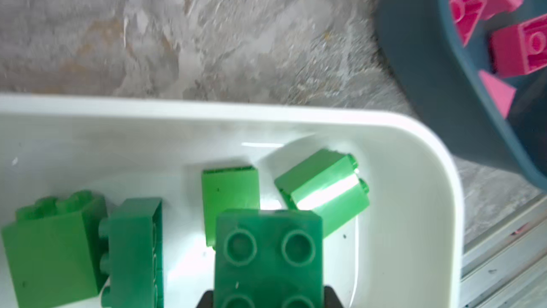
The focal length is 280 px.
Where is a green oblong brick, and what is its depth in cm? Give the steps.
Location: (269, 255)
Opposite edges: (213, 299), (323, 299)
Span in the image = 323 − 213 = 110 px
Physical span ≈ 3.1 cm
Distance = focal length × physical span ÷ span in the image = 280 × 3.1 ÷ 110 = 7.9 cm
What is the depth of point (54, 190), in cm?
15.1
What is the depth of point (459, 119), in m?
0.160
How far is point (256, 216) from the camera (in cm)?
8.1
